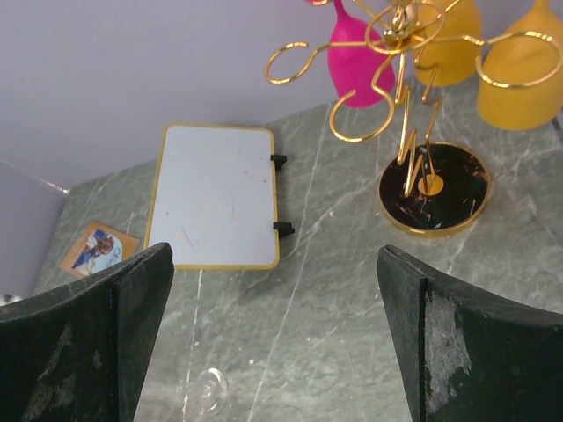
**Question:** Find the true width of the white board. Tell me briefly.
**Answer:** Something like 8.2 inches.

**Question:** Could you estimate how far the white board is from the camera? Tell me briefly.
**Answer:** Looks like 23.1 inches.

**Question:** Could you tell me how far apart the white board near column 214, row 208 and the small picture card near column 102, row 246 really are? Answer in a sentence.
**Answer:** My estimate is 14.7 inches.

